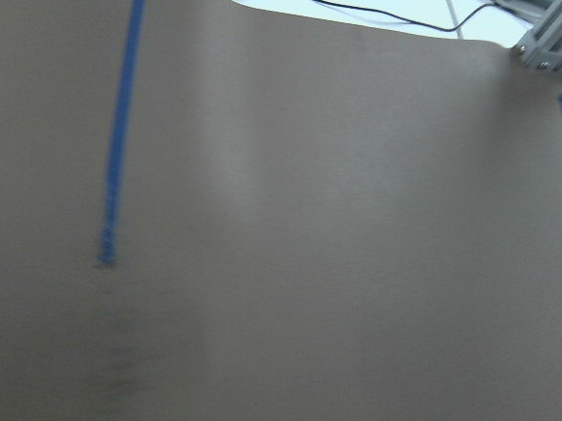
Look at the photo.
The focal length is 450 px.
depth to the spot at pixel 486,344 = 0.301 m.
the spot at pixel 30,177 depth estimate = 0.272 m.
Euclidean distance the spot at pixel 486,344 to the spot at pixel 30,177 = 0.311 m.
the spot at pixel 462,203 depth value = 0.360 m.
